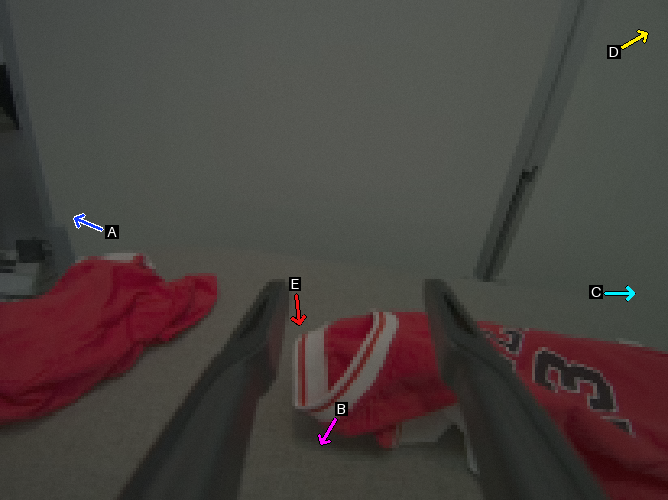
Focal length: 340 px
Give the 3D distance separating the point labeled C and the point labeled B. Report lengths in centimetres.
89.9

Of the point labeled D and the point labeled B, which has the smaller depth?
point labeled B

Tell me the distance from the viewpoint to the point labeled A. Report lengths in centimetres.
78.8

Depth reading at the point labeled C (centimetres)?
74.5

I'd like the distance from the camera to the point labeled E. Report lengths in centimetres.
33.9

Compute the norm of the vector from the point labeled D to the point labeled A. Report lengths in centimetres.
119.3

